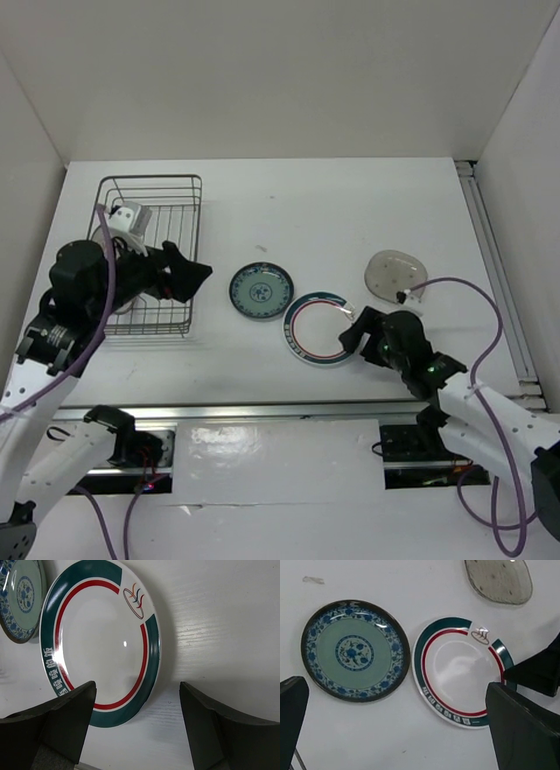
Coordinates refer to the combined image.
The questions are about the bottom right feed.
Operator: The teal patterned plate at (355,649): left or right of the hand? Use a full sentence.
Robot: Relative to my fingers, the teal patterned plate at (355,649) is on my left.
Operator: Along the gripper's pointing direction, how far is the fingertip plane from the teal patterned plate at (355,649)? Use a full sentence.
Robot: The forward distance from the fingertips along the approach axis to the teal patterned plate at (355,649) is 21.1 centimetres.
